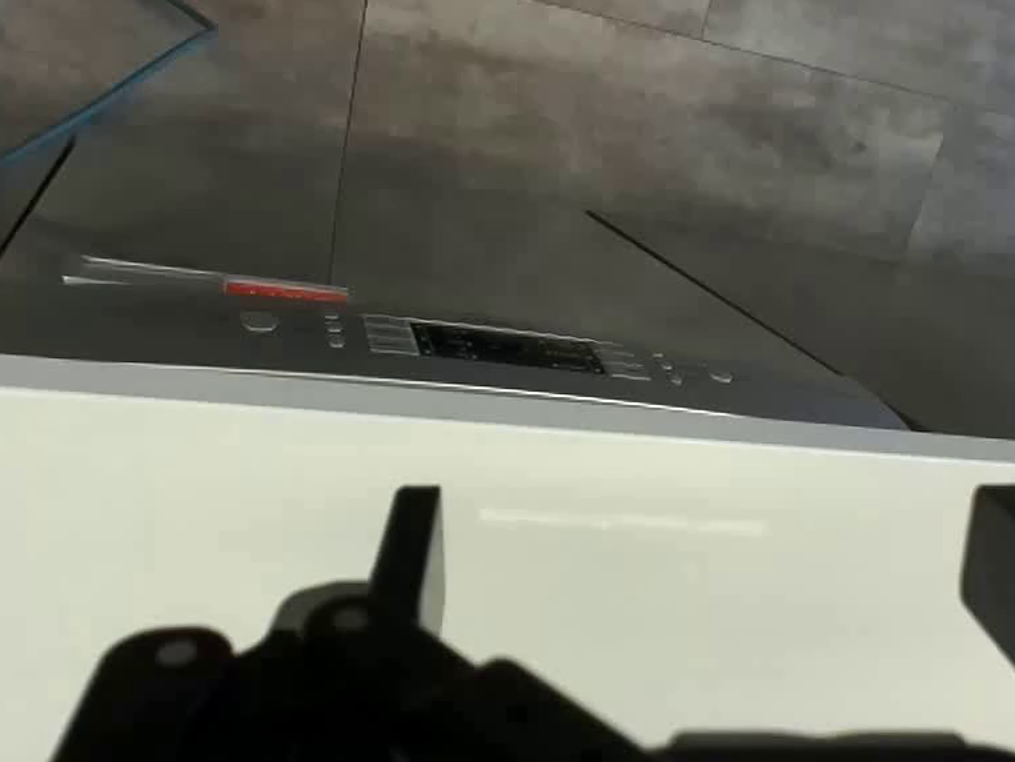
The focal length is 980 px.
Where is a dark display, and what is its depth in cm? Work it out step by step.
Location: (442, 340)
Opposite edges: (416, 338), (596, 357)
Apparent span = √((596 − 416)² + (357 − 338)²) = 181 px
Physical span ≈ 11.6 cm
Distance = focal length × physical span / apparent span = 980 × 11.6 / 181 = 62.8 cm
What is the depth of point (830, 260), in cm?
135.5
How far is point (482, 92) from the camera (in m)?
1.294
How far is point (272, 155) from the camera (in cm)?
122.2
